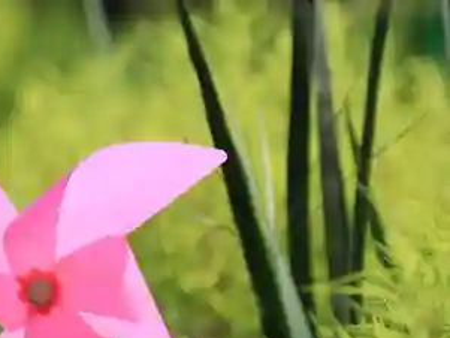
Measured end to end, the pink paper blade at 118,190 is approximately 11.4 centimetres.
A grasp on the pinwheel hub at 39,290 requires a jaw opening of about 2.2 centimetres.
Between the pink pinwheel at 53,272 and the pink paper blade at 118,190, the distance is 5.6 centimetres.
